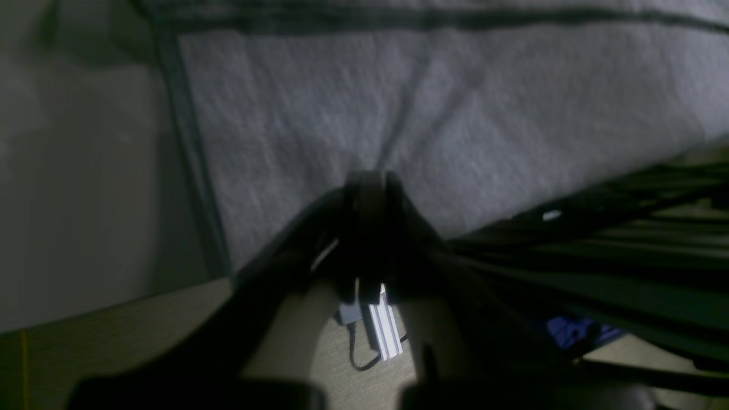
Point (110, 185) — depth? Answer in m.
=> 0.100
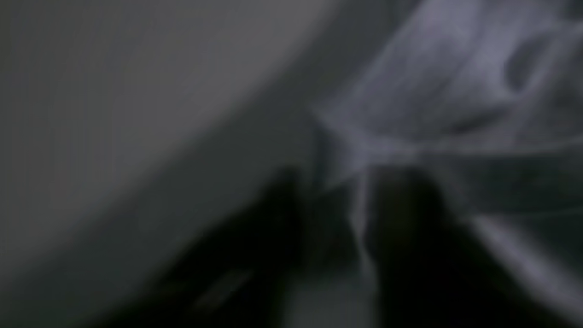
Point (200, 100) — depth? Answer in m.
=> 0.179
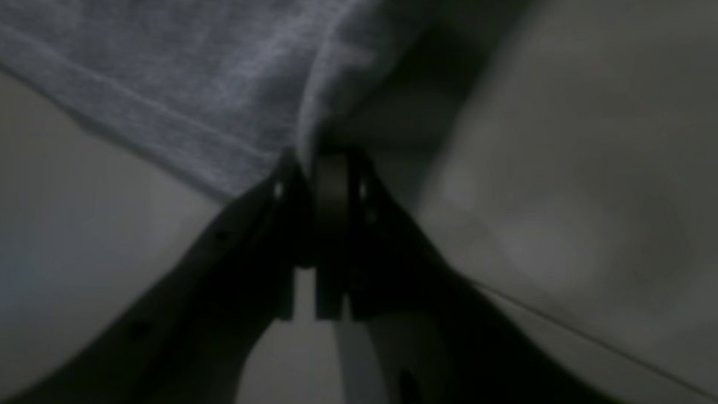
Point (633, 322) — depth? Answer in m.
=> 0.098
